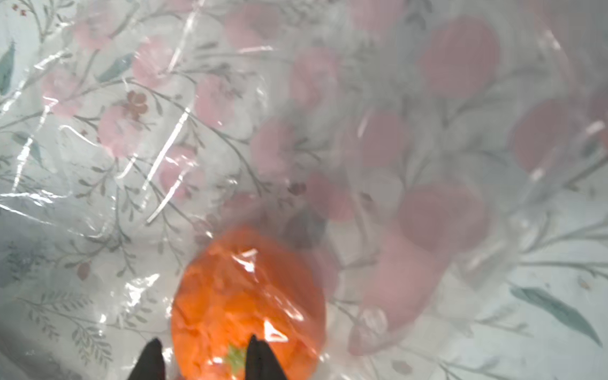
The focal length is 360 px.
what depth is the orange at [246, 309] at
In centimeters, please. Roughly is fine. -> Estimated at 14 cm.
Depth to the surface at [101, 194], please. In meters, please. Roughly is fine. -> Looks like 0.18 m.
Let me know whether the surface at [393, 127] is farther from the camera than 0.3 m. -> no
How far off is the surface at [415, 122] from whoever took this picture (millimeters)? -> Roughly 176 mm from the viewpoint.
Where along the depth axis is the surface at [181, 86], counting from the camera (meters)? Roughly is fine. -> The camera is 0.17 m from the surface at [181, 86].
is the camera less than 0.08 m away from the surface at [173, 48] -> no
